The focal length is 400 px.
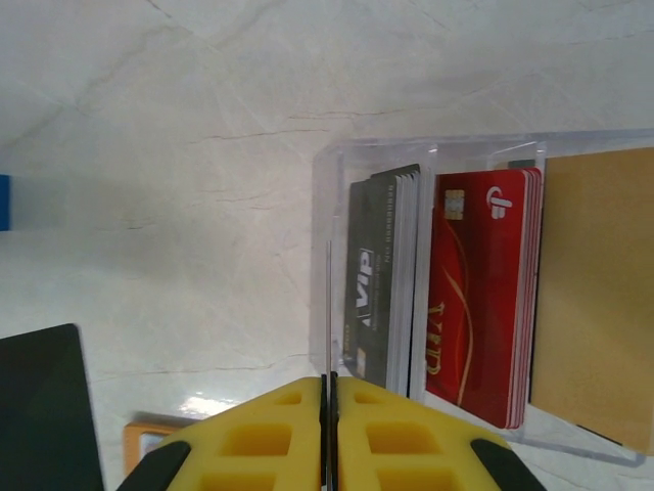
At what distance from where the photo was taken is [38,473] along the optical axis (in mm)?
126

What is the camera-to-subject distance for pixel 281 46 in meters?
0.193

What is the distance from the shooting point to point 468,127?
18.2 cm

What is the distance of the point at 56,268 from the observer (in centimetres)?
22.6

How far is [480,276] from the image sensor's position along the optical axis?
0.136 m

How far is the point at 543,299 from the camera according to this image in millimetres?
128

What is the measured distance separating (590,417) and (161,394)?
200 millimetres

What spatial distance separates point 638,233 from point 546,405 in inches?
2.39

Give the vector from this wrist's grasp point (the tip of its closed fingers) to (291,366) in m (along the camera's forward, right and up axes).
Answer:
(0.114, -0.017, -0.026)

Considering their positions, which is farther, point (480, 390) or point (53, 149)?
point (53, 149)

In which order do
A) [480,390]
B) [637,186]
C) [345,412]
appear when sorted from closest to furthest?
[345,412], [637,186], [480,390]

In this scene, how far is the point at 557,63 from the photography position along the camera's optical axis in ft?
0.569

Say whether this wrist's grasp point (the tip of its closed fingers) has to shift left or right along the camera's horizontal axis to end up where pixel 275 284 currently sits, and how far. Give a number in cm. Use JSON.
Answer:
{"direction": "left", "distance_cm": 2.5}

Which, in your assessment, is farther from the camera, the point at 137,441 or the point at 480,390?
the point at 137,441

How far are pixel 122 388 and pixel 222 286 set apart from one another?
8.6 centimetres

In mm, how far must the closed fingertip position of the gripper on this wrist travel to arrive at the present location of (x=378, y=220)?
68

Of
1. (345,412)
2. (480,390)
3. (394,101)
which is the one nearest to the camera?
(345,412)

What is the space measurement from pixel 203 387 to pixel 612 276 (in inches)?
7.54

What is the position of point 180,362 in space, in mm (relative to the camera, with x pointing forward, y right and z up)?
(218, -77, -63)

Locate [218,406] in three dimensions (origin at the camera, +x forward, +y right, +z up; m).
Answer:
(0.216, -0.056, -0.086)

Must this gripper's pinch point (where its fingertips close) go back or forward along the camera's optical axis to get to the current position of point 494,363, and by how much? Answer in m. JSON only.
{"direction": "forward", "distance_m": 0.041}

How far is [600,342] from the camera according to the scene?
0.119 meters

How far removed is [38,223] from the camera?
0.226 m

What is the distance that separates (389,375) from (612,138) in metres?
0.141

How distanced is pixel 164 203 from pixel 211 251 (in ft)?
0.118

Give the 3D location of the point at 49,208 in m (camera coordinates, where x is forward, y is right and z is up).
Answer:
(0.224, -0.153, 0.022)

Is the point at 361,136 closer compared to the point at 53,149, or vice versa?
the point at 361,136
